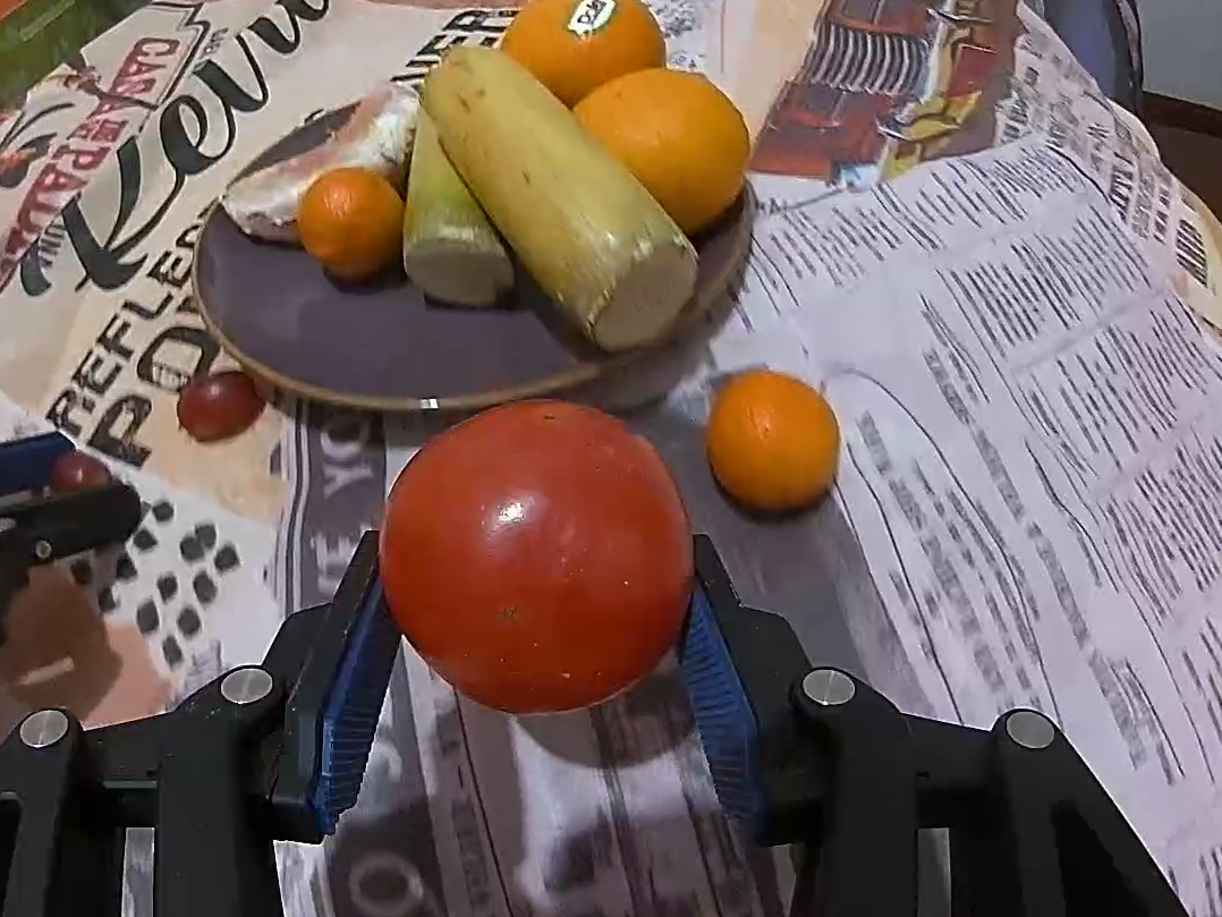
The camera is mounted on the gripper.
If the robot picked up the red tomato near (x=535, y=535), it would carry it to the small orange fruit near (x=774, y=433) by moving it to the right in the frame.
the depth move for the small orange fruit near (x=774, y=433) to reach the red tomato near (x=535, y=535), relative to the camera, is closer
the dark oval plate near (x=371, y=346) is the destination; in depth from the camera, the red tomato near (x=535, y=535) goes farther
